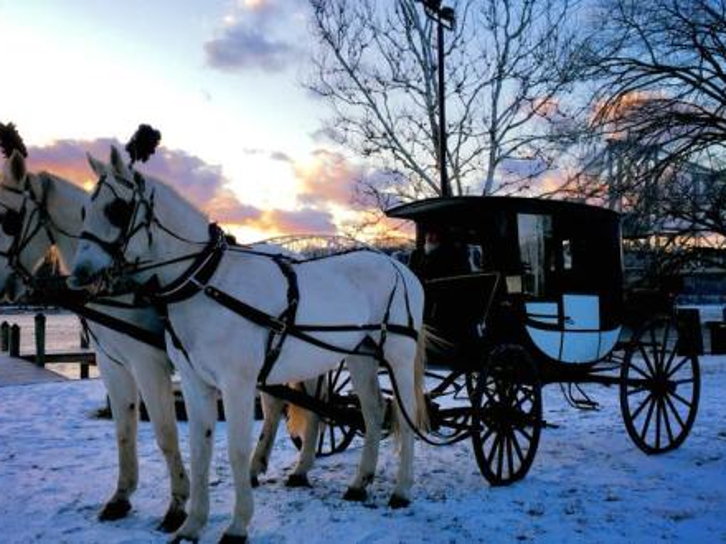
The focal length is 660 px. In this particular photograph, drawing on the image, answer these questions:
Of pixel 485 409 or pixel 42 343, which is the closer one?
pixel 485 409

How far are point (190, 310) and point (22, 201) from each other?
1571 mm

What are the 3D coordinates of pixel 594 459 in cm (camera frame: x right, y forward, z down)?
(225, 665, 183)

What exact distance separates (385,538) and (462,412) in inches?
69.9

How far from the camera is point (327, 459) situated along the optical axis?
269 inches

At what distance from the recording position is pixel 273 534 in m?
4.40

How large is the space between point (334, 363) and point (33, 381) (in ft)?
44.3

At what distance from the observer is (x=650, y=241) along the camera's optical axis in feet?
68.1

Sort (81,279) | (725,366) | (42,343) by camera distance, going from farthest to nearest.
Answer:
(42,343) → (725,366) → (81,279)

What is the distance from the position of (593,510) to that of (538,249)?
2461 mm

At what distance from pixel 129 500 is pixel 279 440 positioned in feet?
9.64

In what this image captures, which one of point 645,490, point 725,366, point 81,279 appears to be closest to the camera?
point 81,279

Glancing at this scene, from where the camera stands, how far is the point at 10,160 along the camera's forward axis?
176 inches

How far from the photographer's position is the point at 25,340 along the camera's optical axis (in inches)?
1513

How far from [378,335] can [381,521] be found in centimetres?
138

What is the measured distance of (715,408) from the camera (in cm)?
997

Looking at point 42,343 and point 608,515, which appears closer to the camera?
point 608,515

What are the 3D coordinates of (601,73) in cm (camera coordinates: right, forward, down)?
(561, 1613, -470)

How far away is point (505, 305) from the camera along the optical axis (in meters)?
5.92

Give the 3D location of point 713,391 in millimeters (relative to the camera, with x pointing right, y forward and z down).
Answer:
(6004, 11875, 2058)

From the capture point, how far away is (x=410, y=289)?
5.55 m

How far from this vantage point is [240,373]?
408cm
